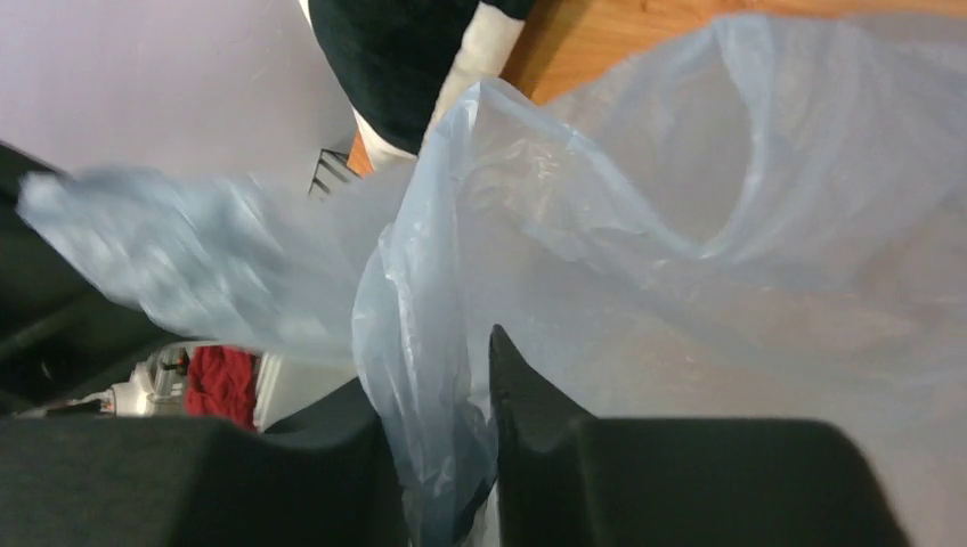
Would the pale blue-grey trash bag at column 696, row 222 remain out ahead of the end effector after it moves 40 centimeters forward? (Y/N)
N
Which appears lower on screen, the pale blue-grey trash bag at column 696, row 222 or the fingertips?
the fingertips
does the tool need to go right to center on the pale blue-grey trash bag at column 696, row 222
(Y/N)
Y
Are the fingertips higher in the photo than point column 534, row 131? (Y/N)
N
